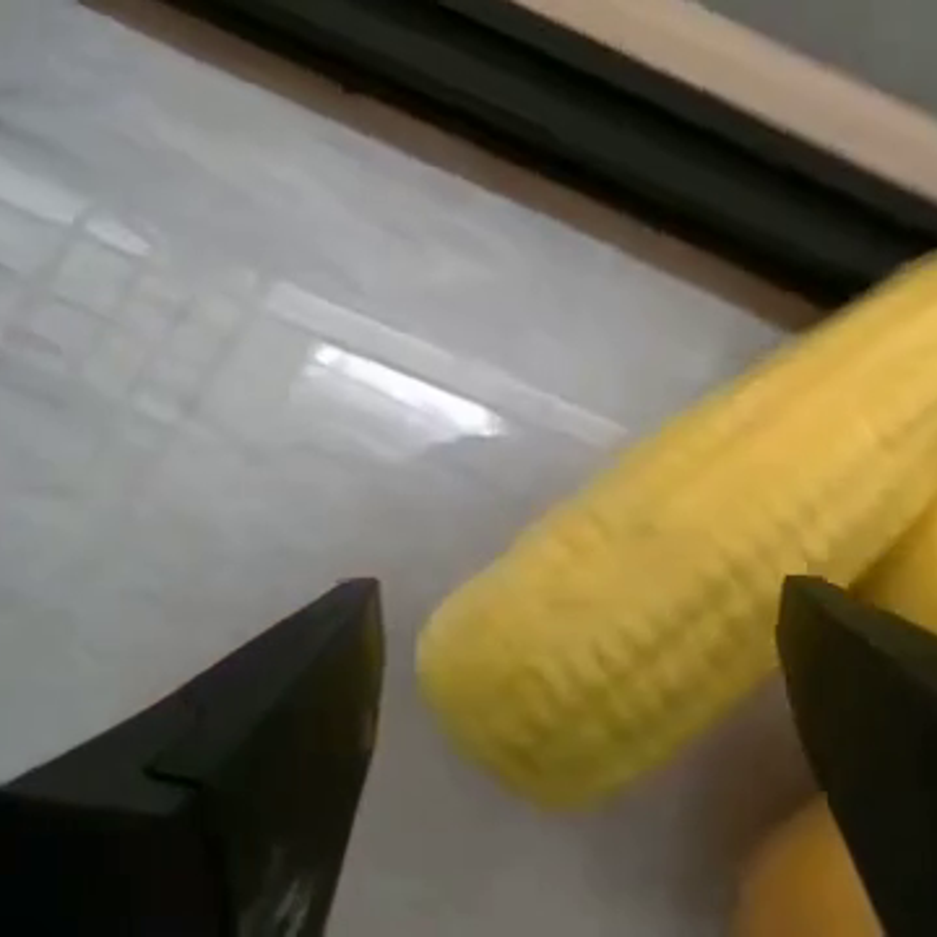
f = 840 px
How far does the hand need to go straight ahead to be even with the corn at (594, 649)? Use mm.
6 mm
